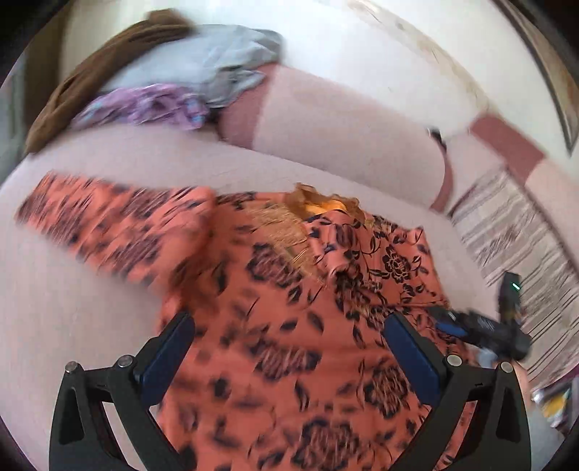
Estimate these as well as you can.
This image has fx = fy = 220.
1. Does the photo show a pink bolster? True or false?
true
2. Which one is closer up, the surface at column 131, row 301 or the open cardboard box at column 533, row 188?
not in view
